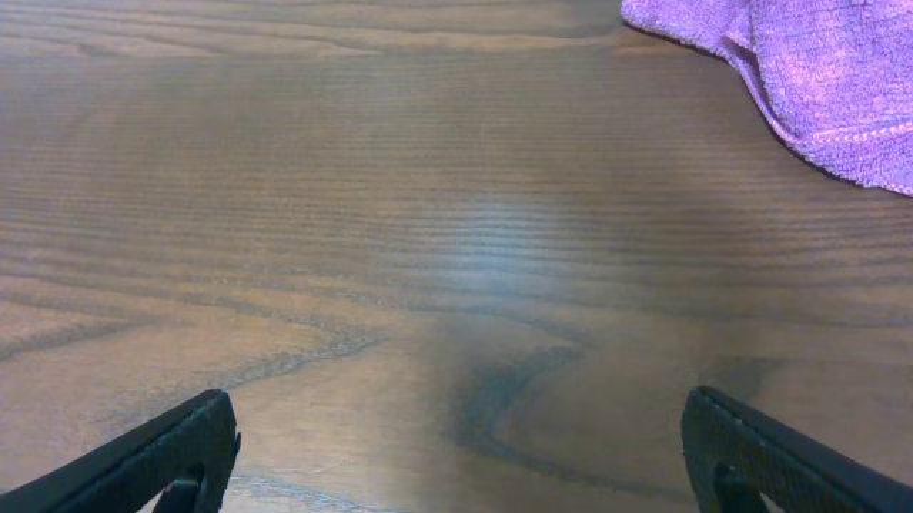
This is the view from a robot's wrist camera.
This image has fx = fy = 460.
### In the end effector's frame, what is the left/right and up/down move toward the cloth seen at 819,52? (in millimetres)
Move 161 mm right and 69 mm up.

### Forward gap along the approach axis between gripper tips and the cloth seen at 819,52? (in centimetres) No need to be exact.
The cloth seen at 819,52: 15 cm.

